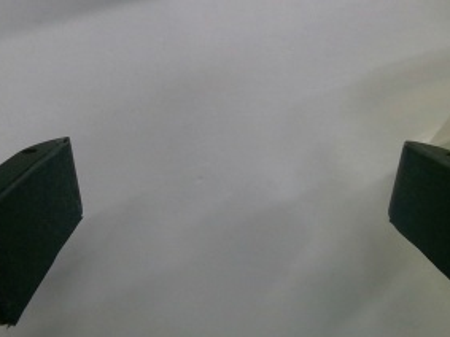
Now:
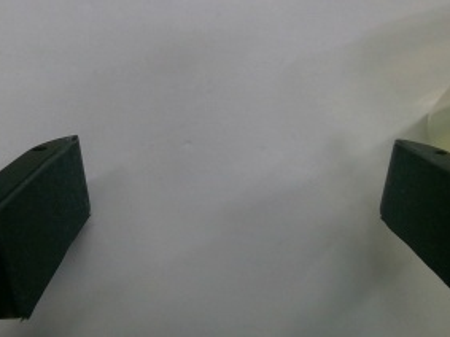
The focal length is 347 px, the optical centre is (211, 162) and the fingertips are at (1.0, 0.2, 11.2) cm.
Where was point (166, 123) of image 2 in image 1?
[177, 158]
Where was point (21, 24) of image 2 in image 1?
[49, 69]
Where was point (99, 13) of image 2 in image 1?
[118, 58]
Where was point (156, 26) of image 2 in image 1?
[169, 69]
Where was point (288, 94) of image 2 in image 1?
[292, 132]
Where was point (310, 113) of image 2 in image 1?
[313, 150]
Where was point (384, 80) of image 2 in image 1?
[381, 119]
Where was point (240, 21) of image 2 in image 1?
[246, 65]
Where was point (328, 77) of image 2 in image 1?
[328, 115]
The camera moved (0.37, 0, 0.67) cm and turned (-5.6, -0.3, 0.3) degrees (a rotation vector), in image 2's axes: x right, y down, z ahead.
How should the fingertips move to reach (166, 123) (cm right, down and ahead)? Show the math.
Same point in image 1: (177, 158)
Lens distortion: small
With the camera's turn undone = (177, 158) rotated by (5.6, 0.3, -0.3) degrees = (179, 124)
Shift in x = 179 - 166 = 13 px
Pixels from centre = 179 - 211 = -32 px
Depth = (focal length * move right - pixels from centre * move ahead) / shift = (347 * 0.37 - (-32) * 0.67) / 13 = (128.39 - (-21.44)) / 13 = 149.83 / 13 = 11.5 cm
Right of the camera = (x - centre x) * depth / focal length = (166 - 211) * 11.5 / 347 = -1.5 cm
Down from the camera = (y - centre y) * depth / focal length = (123 - 162) * 11.5 / 347 = -1.3 cm
From the fingertips = (right, down, depth) - fingertips = (-1.5, -1.3, 11.5) - (1.0, 0.2, 11.2) = (-2.5, -1.5, 0.3) cm
Between the fingers? maybe
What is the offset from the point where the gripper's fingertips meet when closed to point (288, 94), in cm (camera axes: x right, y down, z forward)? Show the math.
Same point in image 1: (292, 132)
Lens distortion: small
With the camera's turn undone = (292, 132) rotated by (5.6, 0.3, -0.3) degrees = (295, 97)
Shift in x = 295 - 288 = 7 px, too small to triangulate
Estimated depth ~ 12.9 cm
Right of the camera = (x - centre x) * depth / focal length = (288 - 211) * 12.9 / 347 = 2.9 cm
Down from the camera = (y - centre y) * depth / focal length = (94 - 162) * 12.9 / 347 = -2.5 cm
From the fingertips = (right, down, depth) - fingertips = (2.9, -2.5, 12.9) - (1.0, 0.2, 11.2) = (1.9, -2.7, 1.7) cm
Between the fingers? no
